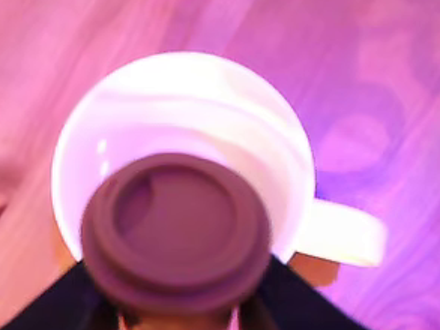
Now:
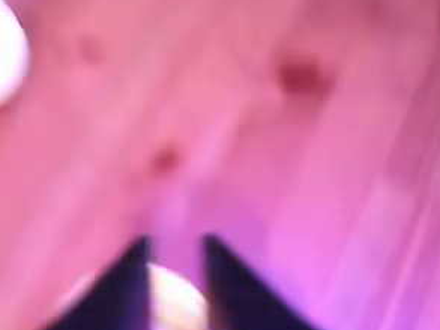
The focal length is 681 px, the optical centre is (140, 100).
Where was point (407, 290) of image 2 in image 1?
out of view
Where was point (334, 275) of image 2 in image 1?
out of view
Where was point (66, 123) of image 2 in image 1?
out of view
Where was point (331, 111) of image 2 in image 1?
out of view
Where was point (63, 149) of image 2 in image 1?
out of view
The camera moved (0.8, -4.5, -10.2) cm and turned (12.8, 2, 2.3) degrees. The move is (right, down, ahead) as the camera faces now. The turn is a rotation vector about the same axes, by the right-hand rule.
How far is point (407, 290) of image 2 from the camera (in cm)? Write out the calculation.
Match in image 1: out of view, so can't triangulate
Depth by eye ≈ 37.5 cm
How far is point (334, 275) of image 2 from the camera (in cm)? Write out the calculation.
Match in image 1: out of view, so can't triangulate
Depth by eye ≈ 38.2 cm
